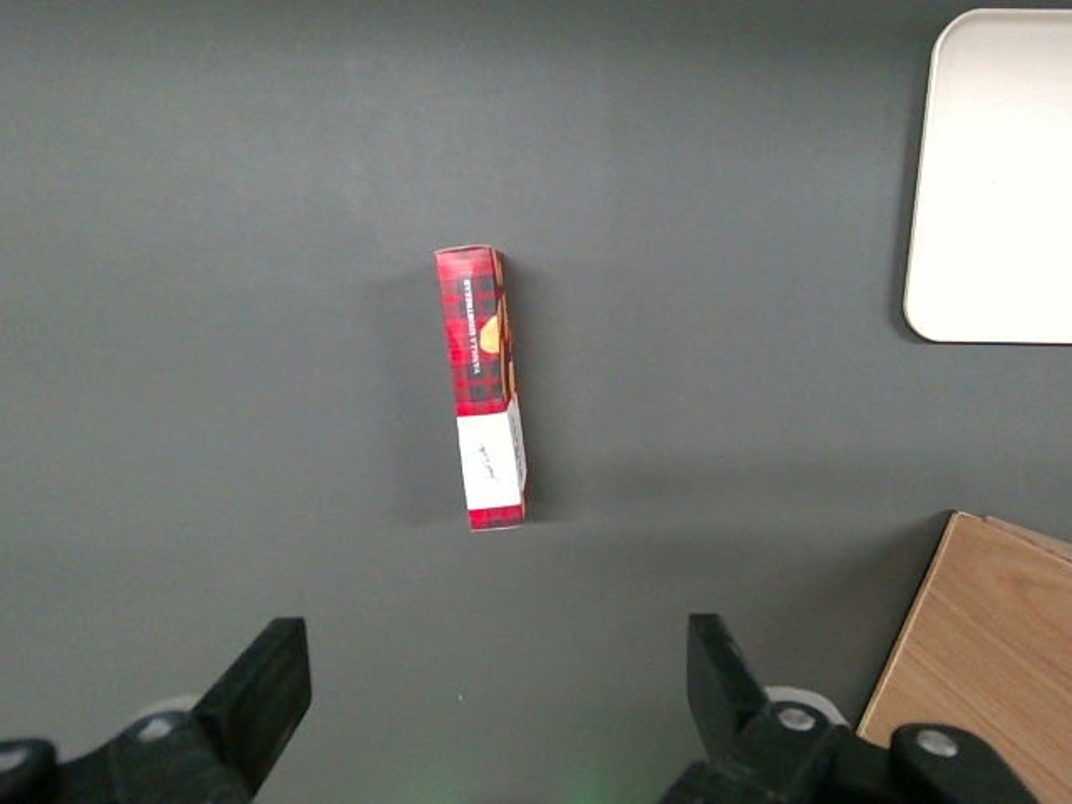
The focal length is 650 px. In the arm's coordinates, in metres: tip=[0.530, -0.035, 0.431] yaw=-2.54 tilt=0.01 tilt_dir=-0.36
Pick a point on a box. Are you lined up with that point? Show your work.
Box: at (484, 386)
Going straight down, the gripper lands at: (527, 395)
Offset right in the image ≈ -0.030 m
Offset up in the image ≈ 0.020 m
Image right, in the arm's axes = (cos(yaw), sin(yaw)) = (cos(-2.54), sin(-2.54)) = (-0.824, -0.566)
Image up, in the arm's axes = (-sin(yaw), cos(yaw)) = (0.566, -0.824)
Move = offset right × image right + offset up × image up = -0.030 × (-0.824, -0.566) + 0.020 × (0.566, -0.824) = (0.036, 0.001) m
New position = tip + move = (0.530, -0.035) + (0.036, 0.001) = (0.566, -0.034) m
Distance to move = √(0.036² + 0.001²) = 0.036 m
Lined up (within 0.02 m)? 0.036 ≥ 0.02, so no
